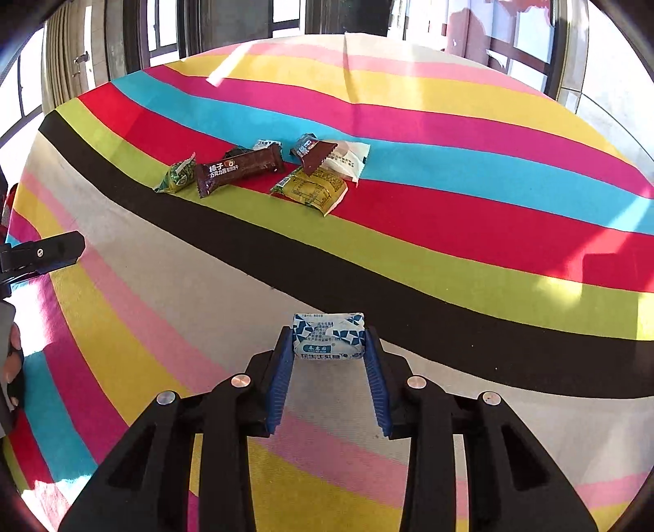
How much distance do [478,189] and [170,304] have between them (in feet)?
0.88

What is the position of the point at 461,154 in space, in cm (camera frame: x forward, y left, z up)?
(21.2, -13.6, 12.0)

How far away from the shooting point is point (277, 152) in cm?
25.5

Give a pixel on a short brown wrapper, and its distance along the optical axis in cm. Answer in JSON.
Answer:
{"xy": [315, 156], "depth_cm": 20.2}

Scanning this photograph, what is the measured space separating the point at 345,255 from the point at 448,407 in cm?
13.1

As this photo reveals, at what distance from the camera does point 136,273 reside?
159 millimetres

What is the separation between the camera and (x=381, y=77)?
0.733 ft

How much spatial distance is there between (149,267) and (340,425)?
0.18m

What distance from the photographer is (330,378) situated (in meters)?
0.12

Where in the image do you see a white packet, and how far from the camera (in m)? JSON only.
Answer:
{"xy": [346, 160], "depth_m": 0.232}

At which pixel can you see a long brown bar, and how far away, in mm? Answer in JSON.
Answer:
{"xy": [239, 169], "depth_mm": 233}

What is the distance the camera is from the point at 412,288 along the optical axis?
0.16 metres

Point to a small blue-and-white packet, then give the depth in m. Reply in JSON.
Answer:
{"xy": [328, 336], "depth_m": 0.116}

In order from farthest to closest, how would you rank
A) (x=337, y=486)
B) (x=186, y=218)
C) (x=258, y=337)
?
(x=186, y=218)
(x=258, y=337)
(x=337, y=486)

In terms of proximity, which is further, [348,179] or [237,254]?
[348,179]

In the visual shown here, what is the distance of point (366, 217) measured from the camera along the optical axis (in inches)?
8.23

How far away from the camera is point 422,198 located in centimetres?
21.3

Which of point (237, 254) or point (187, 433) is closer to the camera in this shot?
point (187, 433)

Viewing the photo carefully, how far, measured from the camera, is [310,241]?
0.19 m

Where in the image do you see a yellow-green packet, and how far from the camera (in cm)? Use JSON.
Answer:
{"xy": [312, 192], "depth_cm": 20.9}

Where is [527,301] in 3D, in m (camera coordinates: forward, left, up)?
(0.138, -0.143, -0.021)

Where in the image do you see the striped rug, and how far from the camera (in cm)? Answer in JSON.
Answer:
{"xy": [449, 196], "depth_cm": 20.4}

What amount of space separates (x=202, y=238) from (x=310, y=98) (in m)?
0.22
